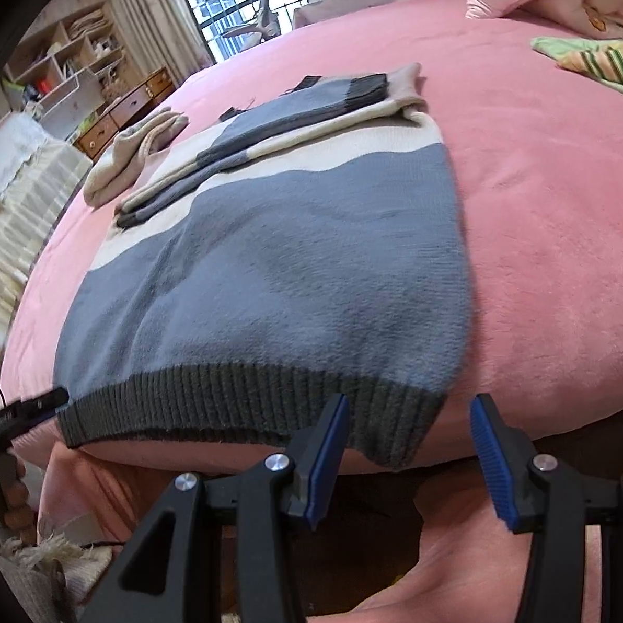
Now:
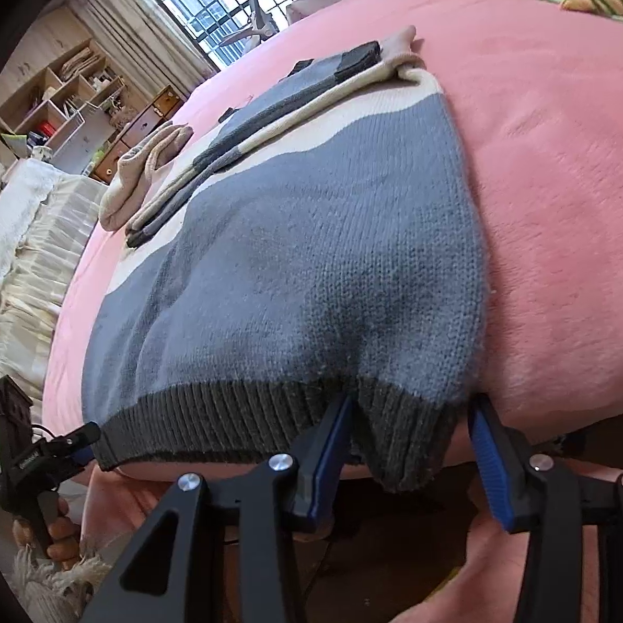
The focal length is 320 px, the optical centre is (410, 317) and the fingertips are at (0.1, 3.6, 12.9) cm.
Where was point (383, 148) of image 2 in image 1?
[392, 185]
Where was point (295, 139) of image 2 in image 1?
[306, 157]
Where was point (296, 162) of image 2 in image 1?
[310, 180]
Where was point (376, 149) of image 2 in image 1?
[386, 185]
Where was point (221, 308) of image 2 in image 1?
[239, 300]
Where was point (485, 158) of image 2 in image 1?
[473, 207]
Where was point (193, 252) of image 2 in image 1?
[199, 244]
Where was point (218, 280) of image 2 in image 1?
[232, 275]
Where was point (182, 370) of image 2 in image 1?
[190, 352]
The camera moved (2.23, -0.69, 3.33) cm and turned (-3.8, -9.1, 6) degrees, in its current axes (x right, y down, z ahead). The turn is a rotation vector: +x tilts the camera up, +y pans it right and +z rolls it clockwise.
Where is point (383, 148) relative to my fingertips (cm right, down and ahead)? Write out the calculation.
In image 1: (392, 185)
Lens distortion: noticeable, but triangulation still works here
Corrected for the turn = (392, 185) rotated by (3.8, 9.1, -6) degrees = (428, 159)
Shift in x = 428 - 383 = 45 px
Pixels from centre = 428 - 410 = 18 px
Depth = (focal length * move right - pixels from centre * move ahead) / shift = (320 * 2.23 - 18 * 3.33) / 45 = (713.6 - 59.94) / 45 = 653.66 / 45 = 14.5 cm
Right of the camera ~ -1.4 cm
Down from the camera ~ -8.6 cm
From the fingertips = (right, down, depth) - fingertips = (-1.4, -8.6, 14.5) - (0.1, 3.6, 12.9) = (-1.5, -12.2, 1.6) cm
Between the fingers? no
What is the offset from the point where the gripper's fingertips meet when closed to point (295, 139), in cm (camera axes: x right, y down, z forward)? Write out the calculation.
In image 1: (306, 157)
Lens distortion: noticeable, but triangulation still works here
Corrected for the turn = (306, 157) rotated by (3.8, 9.1, -6) degrees = (340, 146)
Shift in x = 340 - 295 = 45 px
Pixels from centre = 340 - 410 = -70 px
Depth = (focal length * move right - pixels from centre * move ahead) / shift = (320 * 2.23 - (-70) * 3.33) / 45 = (713.6 - (-233.1)) / 45 = 946.7 / 45 = 21.0 cm
Right of the camera ~ -9.0 cm
Down from the camera ~ -14.0 cm
From the fingertips = (right, down, depth) - fingertips = (-9.0, -14.0, 21.0) - (0.1, 3.6, 12.9) = (-9.1, -17.6, 8.1) cm
Between the fingers? no
